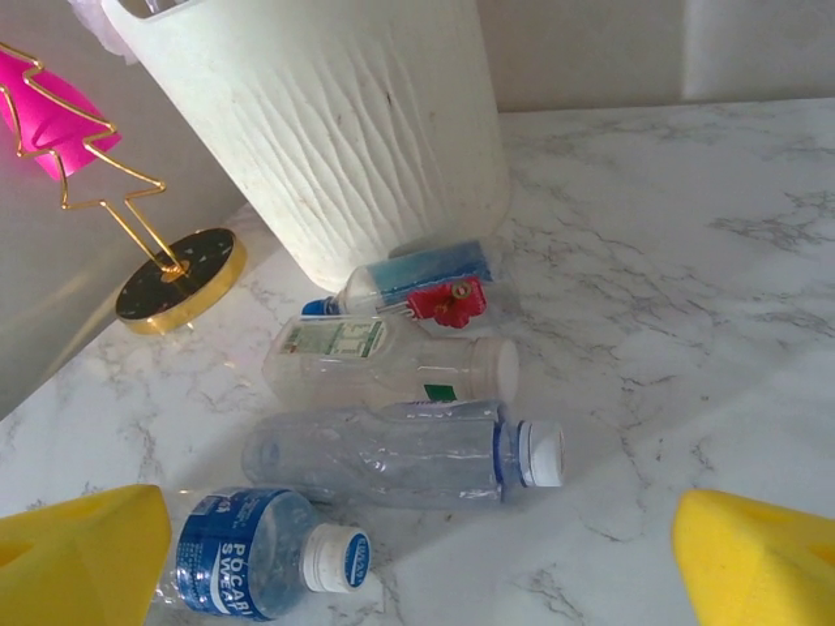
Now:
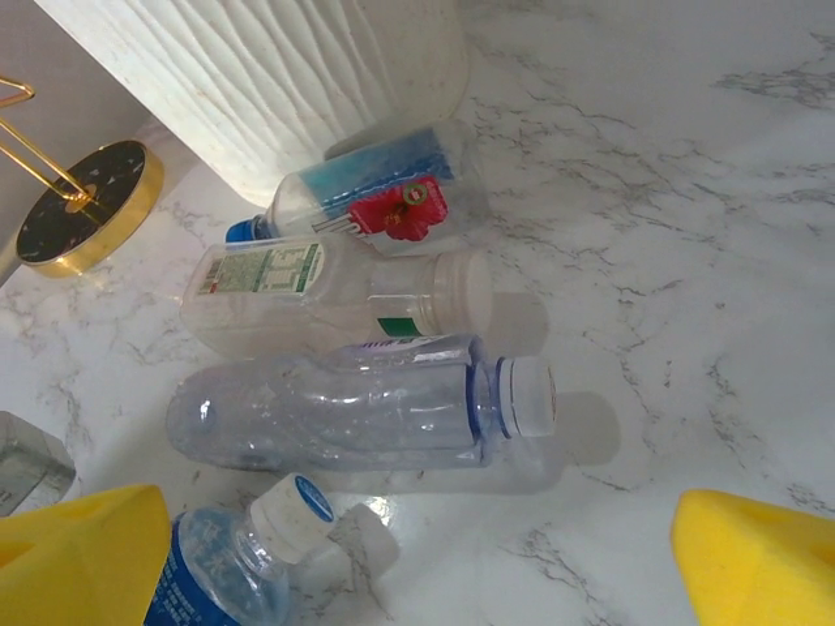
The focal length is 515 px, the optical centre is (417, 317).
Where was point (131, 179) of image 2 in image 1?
[220, 259]
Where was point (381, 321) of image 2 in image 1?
[426, 387]
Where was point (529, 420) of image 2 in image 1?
[542, 472]
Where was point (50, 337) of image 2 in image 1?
[133, 383]
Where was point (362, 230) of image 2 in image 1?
[415, 315]
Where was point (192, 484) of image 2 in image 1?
hidden
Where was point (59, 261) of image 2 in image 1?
[149, 321]
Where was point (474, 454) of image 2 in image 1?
[496, 495]
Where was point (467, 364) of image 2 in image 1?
[495, 421]
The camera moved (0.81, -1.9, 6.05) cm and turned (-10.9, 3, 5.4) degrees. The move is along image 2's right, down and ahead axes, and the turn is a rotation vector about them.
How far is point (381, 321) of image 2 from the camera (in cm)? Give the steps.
In image 1: (426, 387)
Lens distortion: small
Corrected for the turn = (426, 387) rotated by (10.9, -3, -5.4) degrees = (401, 289)
Disparity in y = 289 - 321 = -32 px
Pixels from centre = 289 - 317 = -28 px
Depth = (focal length * move down - pixels from centre * move ahead) / disparity = (515 * (-1.9) - (-28) * 6.05) / (-32) = (-978.5 - (-169.4)) / (-32) = -809.1 / (-32) = 25.3 cm
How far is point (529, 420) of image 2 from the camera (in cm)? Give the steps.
In image 1: (542, 472)
Lens distortion: small
Corrected for the turn = (542, 472) rotated by (10.9, -3, -5.4) degrees = (519, 358)
Disparity in y = 358 - 420 = -62 px
Pixels from centre = 358 - 317 = 41 px
Depth = (focal length * move down - pixels from centre * move ahead) / disparity = (515 * (-1.9) - 41 * 6.05) / (-62) = (-978.5 - 248.05) / (-62) = -1226.55 / (-62) = 19.8 cm
